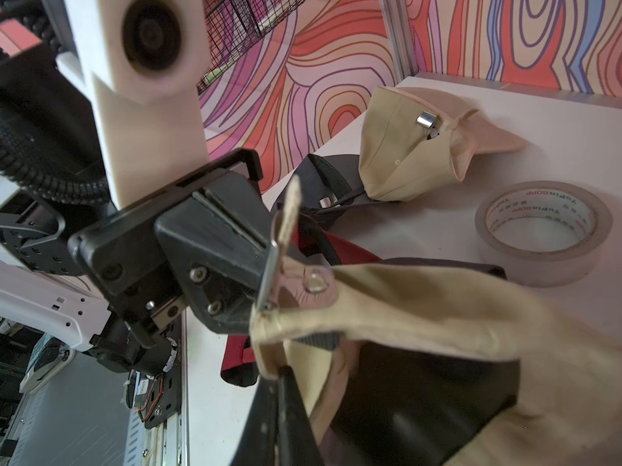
the surface at <183, 187> depth (from camera) (centimeters) = 11.6
the surface at <183, 187> to the surface at <55, 387> straight line (centimeters) = 83.1
3D dist the surface at <169, 307> to the surface at <225, 195> (centimeters) = 6.9
viewer distance to the surface at <4, 222> (centimeters) = 17.3
the surface at <4, 222> → the surface at <100, 369> length (centimeters) = 53.1
